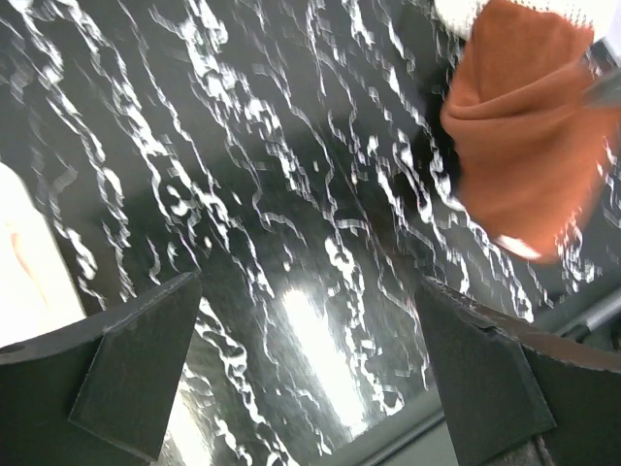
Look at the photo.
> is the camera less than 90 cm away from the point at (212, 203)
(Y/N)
Y
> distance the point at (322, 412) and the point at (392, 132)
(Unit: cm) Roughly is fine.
35 cm
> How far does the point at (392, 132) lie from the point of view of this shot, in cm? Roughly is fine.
49 cm
